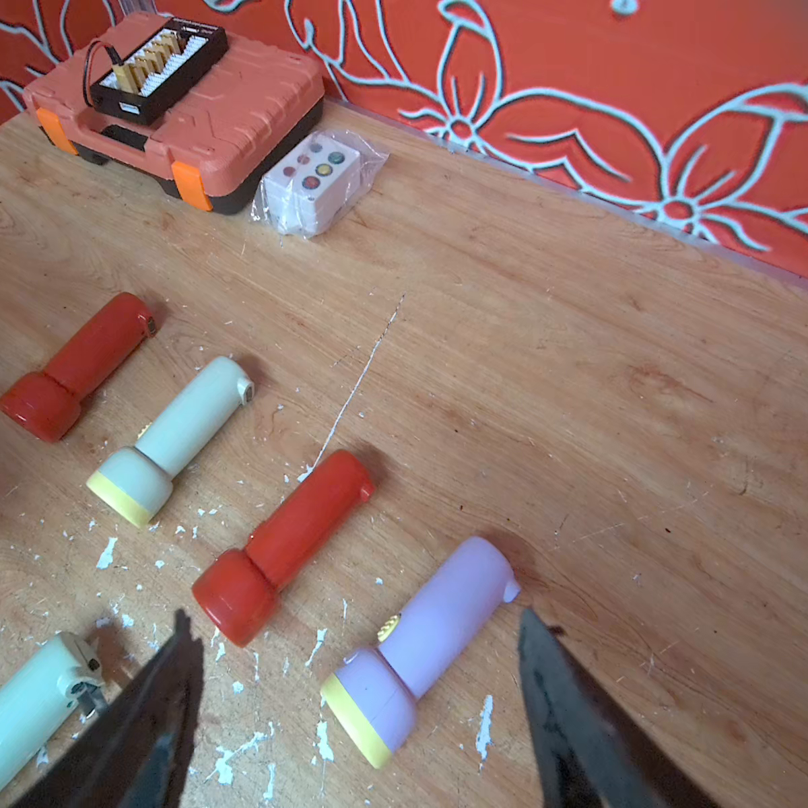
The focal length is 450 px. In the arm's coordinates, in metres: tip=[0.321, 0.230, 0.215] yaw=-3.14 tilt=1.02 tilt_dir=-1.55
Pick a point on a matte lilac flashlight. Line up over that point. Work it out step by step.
Matte lilac flashlight: at (374, 691)
Going straight down, the gripper lands at: (371, 677)
Offset right in the image ≈ 0.001 m
Offset up in the image ≈ -0.006 m
Image right, in the arm's axes = (cos(yaw), sin(yaw)) = (cos(-3.14), sin(-3.14)) = (-1.000, -0.002)
Image up, in the arm's axes = (-sin(yaw), cos(yaw)) = (0.002, -1.000)
Move = offset right · image right + offset up · image up = 0.001 · (-1.000, -0.002) + (-0.006) · (0.002, -1.000) = (-0.001, 0.006) m
Goal = tip + move = (0.321, 0.230) + (-0.001, 0.006) = (0.320, 0.236) m
Length of the move = √((-0.001)² + 0.006²) = 0.006 m
Lined up to begin with (within 0.02 m)? 0.006 < 0.02, so yes
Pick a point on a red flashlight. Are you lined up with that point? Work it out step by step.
Red flashlight: at (42, 402)
Going straight down, the gripper lands at: (371, 677)
Offset right in the image ≈ -0.234 m
Offset up in the image ≈ 0.155 m
Image right, in the arm's axes = (cos(yaw), sin(yaw)) = (cos(-3.14), sin(-3.14)) = (-1.000, -0.002)
Image up, in the arm's axes = (-sin(yaw), cos(yaw)) = (0.002, -1.000)
Move = offset right · image right + offset up · image up = -0.234 · (-1.000, -0.002) + 0.155 · (0.002, -1.000) = (0.234, -0.155) m
Goal = tip + move = (0.321, 0.230) + (0.234, -0.155) = (0.555, 0.075) m
Length of the move = √(0.234² + (-0.155)²) = 0.281 m
Lined up (within 0.02 m)? 0.281 ≥ 0.02, so no
